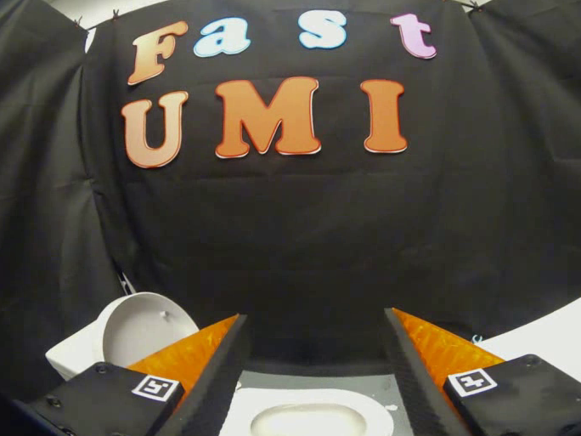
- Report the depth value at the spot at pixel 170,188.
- 41.0 inches.
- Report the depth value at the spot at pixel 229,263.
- 42.2 inches.
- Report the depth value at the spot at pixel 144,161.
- 40.8 inches.
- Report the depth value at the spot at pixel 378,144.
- 38.0 inches.
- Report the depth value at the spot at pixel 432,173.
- 38.2 inches.
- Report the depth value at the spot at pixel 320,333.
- 43.2 inches.
